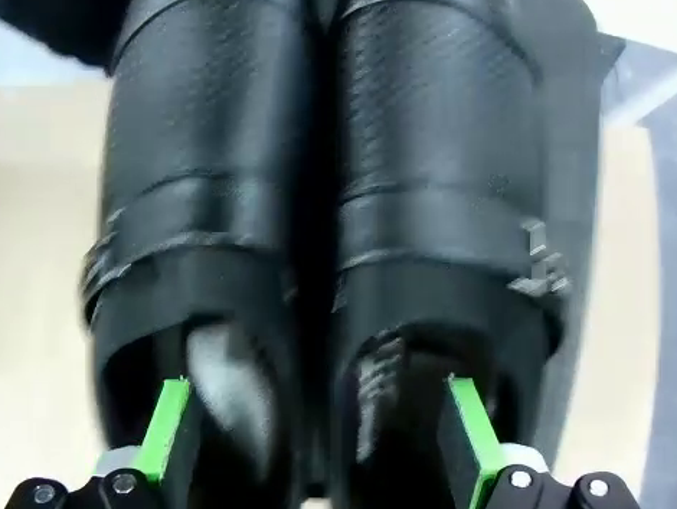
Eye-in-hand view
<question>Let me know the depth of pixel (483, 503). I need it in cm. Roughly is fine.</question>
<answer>~11 centimetres.</answer>
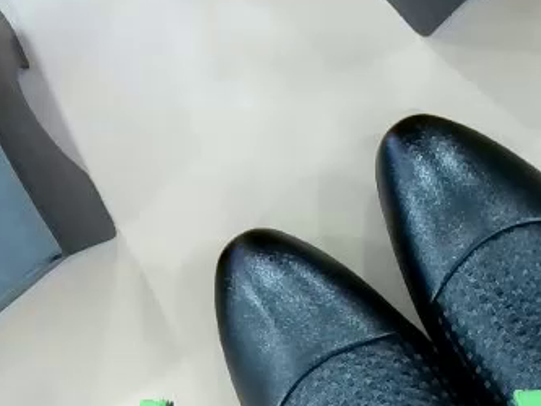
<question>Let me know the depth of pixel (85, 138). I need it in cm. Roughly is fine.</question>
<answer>~29 centimetres.</answer>
